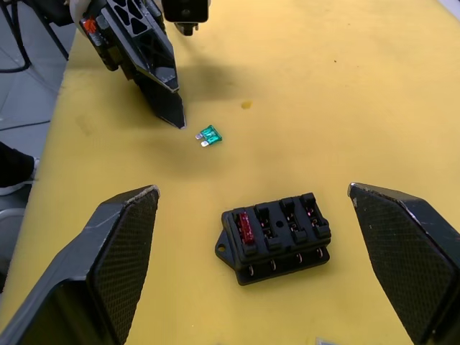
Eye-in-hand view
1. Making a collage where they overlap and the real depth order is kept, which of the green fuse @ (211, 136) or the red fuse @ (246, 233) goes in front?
The red fuse
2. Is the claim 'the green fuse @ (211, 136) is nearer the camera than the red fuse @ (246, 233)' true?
No
